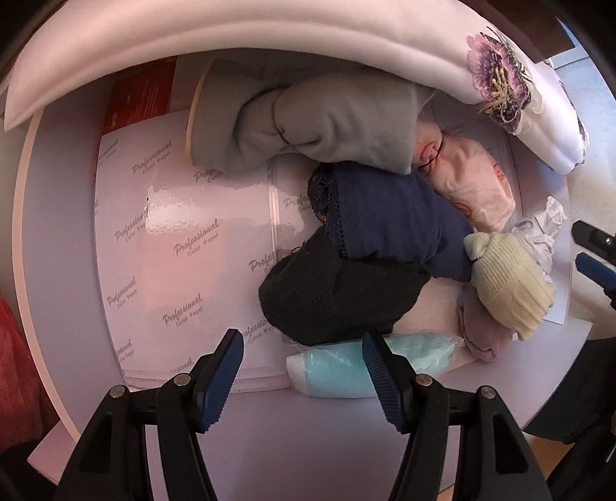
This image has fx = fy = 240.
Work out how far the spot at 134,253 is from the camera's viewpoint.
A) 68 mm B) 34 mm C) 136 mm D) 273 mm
C) 136 mm
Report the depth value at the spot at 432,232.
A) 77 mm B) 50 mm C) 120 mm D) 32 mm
C) 120 mm
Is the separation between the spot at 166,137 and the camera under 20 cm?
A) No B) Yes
B) Yes
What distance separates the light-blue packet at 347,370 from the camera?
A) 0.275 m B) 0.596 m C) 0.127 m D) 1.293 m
C) 0.127 m
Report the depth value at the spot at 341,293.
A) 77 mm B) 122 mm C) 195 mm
B) 122 mm
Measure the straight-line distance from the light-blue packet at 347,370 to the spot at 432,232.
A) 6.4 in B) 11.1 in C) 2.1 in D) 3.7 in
D) 3.7 in
